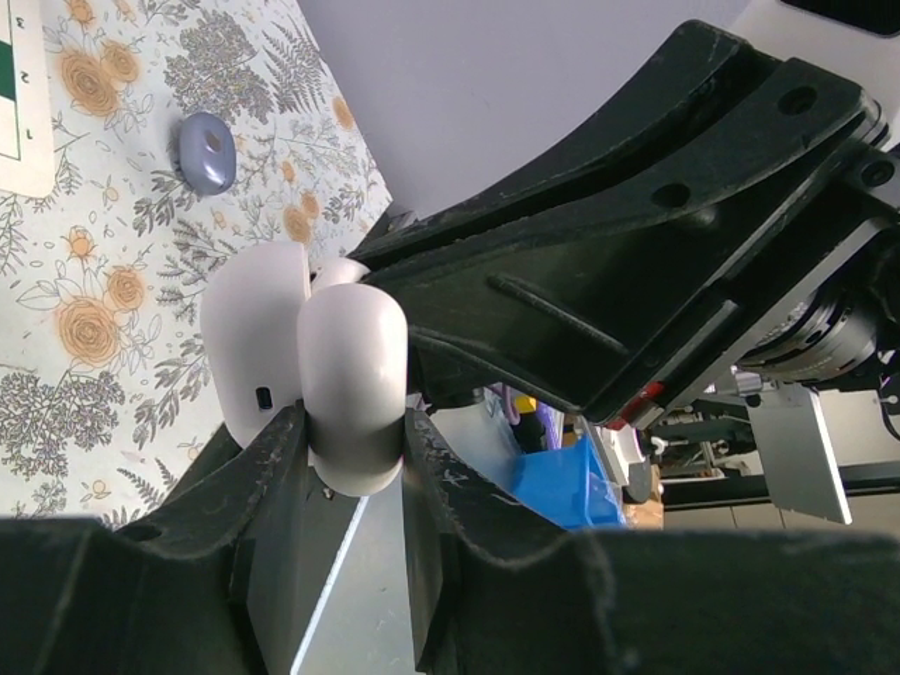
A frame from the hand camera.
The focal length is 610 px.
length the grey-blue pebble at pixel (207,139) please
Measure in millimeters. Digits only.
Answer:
62
